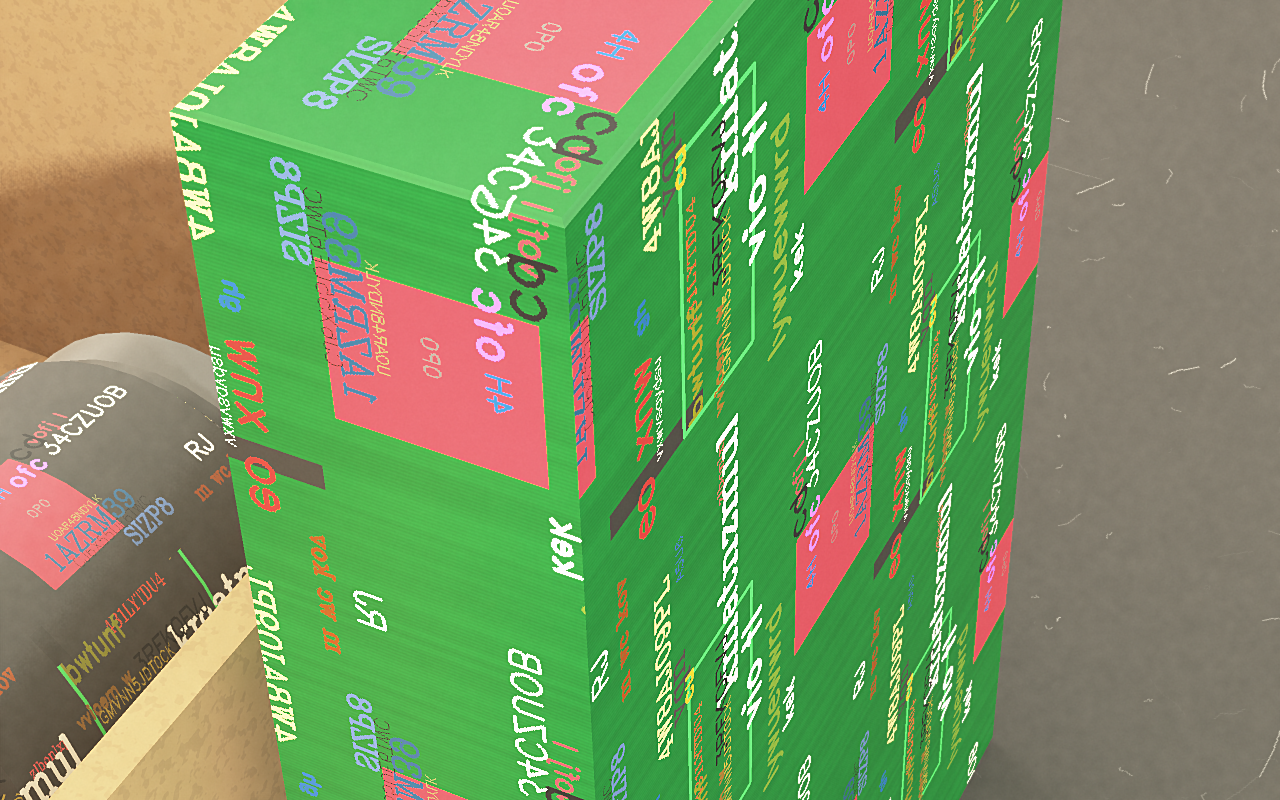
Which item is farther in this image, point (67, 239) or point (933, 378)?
point (67, 239)

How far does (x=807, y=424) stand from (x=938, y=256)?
0.055m

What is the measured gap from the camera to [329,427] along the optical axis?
0.350m

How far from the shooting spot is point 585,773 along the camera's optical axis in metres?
0.372

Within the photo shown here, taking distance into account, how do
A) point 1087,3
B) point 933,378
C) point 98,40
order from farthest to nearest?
1. point 1087,3
2. point 98,40
3. point 933,378

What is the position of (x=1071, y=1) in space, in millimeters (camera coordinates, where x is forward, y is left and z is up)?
(834, -133, 123)

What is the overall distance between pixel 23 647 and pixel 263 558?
95mm

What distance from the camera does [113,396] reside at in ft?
1.644

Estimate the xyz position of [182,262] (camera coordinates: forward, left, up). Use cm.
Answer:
(66.2, 11.2, 3.4)

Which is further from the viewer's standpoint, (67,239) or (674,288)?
(67,239)

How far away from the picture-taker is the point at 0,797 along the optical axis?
44.1cm

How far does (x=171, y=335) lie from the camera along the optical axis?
2.239ft

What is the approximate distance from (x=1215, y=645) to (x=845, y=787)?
163mm

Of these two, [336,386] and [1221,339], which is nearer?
[336,386]

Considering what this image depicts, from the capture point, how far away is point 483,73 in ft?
1.081

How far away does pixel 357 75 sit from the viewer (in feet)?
1.082

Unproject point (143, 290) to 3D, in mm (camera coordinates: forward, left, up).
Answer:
(677, 124, 27)

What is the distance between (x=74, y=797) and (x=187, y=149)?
4.18 inches

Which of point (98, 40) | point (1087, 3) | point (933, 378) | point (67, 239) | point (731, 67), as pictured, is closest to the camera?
point (731, 67)

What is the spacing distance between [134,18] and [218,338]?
0.932ft

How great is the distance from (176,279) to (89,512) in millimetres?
198

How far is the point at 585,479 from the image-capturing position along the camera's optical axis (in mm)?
336

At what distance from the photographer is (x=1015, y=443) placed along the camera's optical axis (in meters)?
0.547
